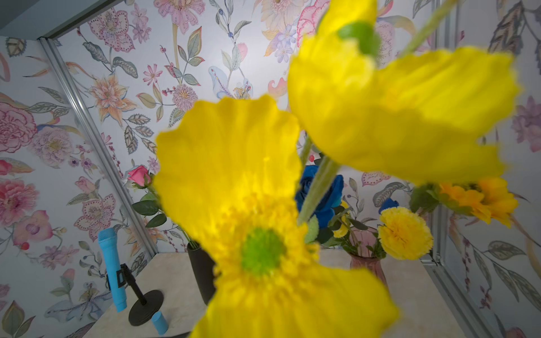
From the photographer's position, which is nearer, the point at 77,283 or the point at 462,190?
the point at 462,190

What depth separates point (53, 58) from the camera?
0.718 metres

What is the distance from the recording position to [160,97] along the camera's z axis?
2.257ft

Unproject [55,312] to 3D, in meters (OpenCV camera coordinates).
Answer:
(-0.708, 0.479, 0.643)

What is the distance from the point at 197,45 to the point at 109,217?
0.772 metres

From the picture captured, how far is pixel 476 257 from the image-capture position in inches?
18.41

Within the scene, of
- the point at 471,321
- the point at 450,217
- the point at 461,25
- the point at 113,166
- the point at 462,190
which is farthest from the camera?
the point at 113,166

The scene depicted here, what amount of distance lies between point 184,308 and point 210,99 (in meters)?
0.673

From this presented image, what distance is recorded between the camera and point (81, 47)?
27.43 inches

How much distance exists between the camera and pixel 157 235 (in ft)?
3.112

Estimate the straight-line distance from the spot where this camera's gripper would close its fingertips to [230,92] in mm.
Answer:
600

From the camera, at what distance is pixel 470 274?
50.1 centimetres

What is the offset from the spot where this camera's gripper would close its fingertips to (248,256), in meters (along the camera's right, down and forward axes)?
(-0.008, -0.013, -0.014)

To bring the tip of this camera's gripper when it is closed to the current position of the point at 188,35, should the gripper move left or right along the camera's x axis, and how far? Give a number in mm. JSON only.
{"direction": "left", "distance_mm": 239}

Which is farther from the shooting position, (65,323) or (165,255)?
(165,255)

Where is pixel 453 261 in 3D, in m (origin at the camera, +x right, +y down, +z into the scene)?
(0.564, 0.277, 0.561)

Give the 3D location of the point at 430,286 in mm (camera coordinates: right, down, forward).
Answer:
(452, 315, 512)

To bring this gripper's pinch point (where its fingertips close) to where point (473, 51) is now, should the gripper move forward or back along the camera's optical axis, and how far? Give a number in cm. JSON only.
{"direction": "back", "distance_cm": 4.1}

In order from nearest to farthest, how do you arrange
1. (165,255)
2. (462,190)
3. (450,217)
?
(462,190), (450,217), (165,255)

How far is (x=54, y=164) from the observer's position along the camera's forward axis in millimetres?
687

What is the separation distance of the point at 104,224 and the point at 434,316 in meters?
1.151

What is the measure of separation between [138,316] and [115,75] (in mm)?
805

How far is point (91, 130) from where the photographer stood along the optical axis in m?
0.795

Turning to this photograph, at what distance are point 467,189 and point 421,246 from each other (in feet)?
0.306

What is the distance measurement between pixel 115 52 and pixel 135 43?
0.098m

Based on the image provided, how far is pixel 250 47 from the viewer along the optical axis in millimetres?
563

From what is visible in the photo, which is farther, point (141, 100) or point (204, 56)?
point (141, 100)
